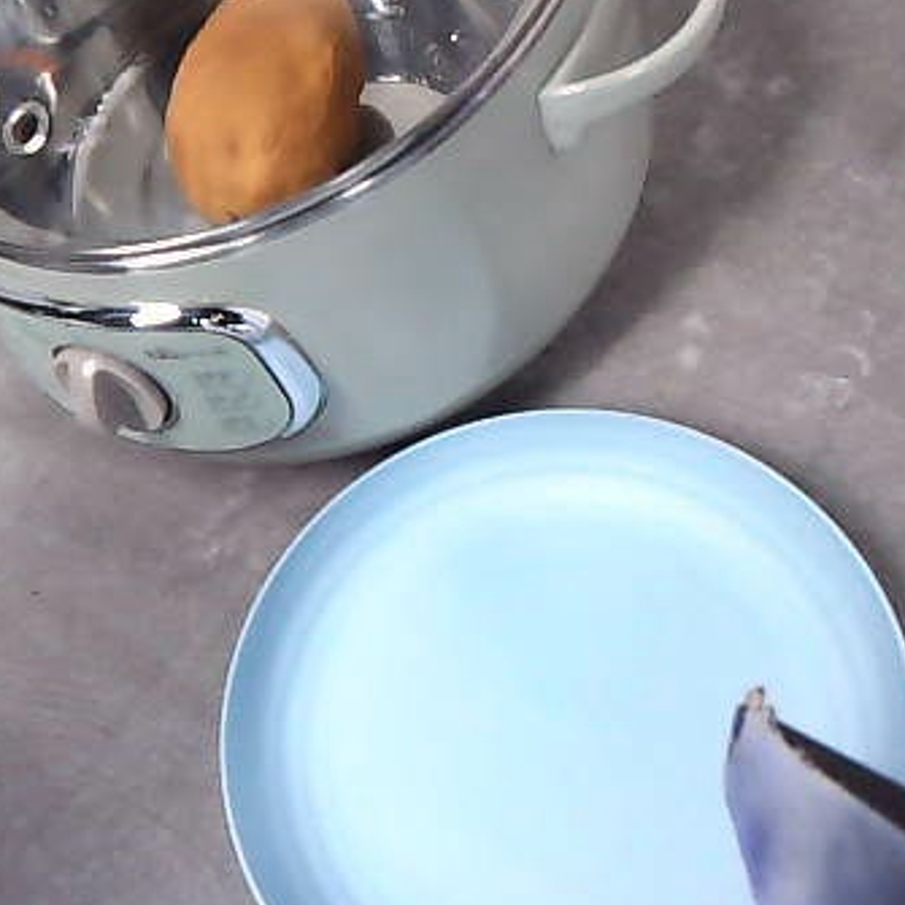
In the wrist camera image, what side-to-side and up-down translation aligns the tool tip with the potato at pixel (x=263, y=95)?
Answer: The offset is 0.5 inches to the left and 2.1 inches up.
